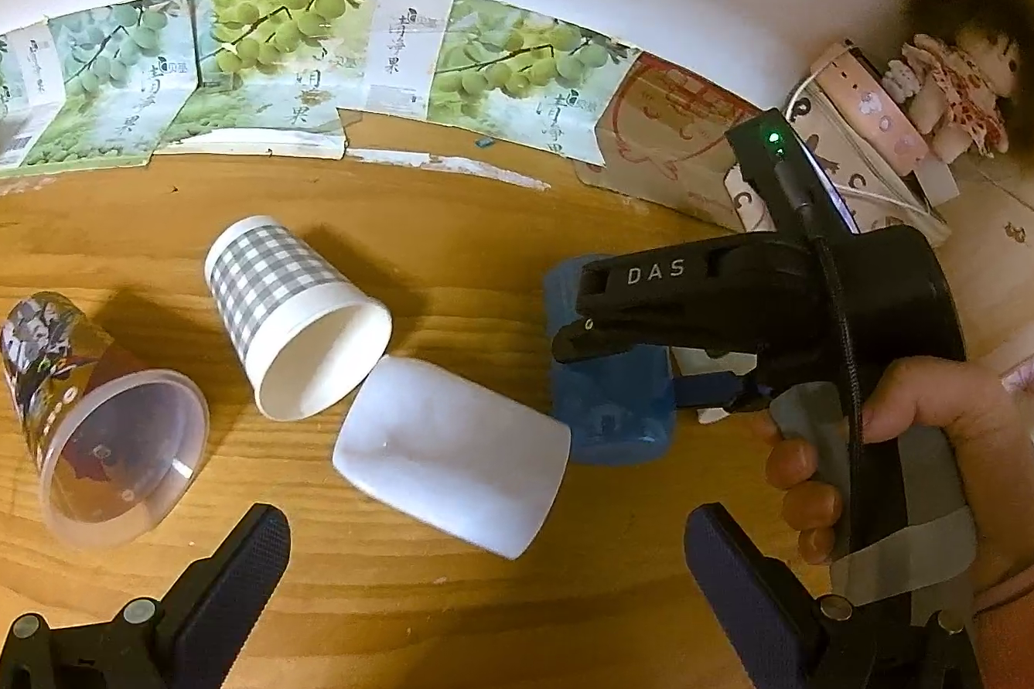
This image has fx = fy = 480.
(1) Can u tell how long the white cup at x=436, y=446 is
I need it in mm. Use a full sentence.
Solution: The overall length of the white cup at x=436, y=446 works out to 88 mm.
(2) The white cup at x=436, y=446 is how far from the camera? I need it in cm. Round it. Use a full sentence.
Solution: In camera coordinates, the white cup at x=436, y=446 has a depth of 18 cm.
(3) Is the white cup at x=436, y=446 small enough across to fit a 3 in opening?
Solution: yes
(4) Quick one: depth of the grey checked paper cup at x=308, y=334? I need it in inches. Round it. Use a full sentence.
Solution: The grey checked paper cup at x=308, y=334 has a depth from the camera of 7 in.
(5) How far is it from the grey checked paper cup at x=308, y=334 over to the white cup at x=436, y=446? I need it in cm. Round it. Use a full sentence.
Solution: A straight line from the grey checked paper cup at x=308, y=334 to the white cup at x=436, y=446 would be 7 cm long.
